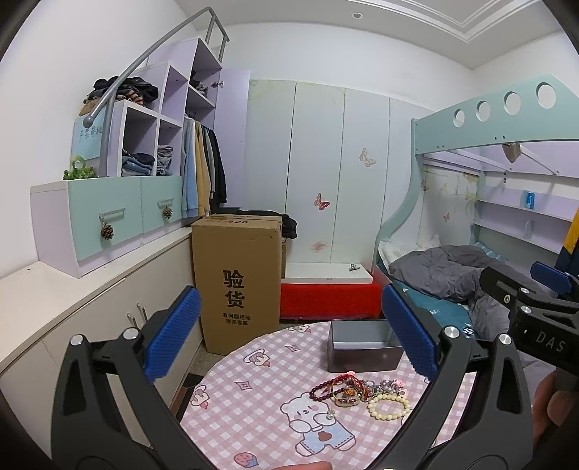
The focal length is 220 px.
From the lens, the spot at pixel (414,357) is about seven centimetres away.
From the look of it, the spot at pixel (405,365) is thirty-five centimetres from the camera.
Along the camera's viewing axis, the spot at pixel (402,136) is one hundred sixty-two centimetres out.
From the lens, the spot at pixel (255,170) is about one hundred sixty-seven centimetres away.
